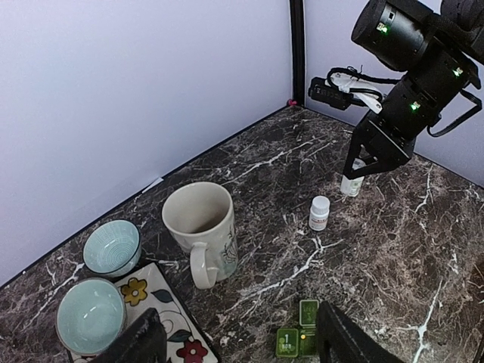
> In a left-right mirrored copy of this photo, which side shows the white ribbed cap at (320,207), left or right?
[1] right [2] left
2
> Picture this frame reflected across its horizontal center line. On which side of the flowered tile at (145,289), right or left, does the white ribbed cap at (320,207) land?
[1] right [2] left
1
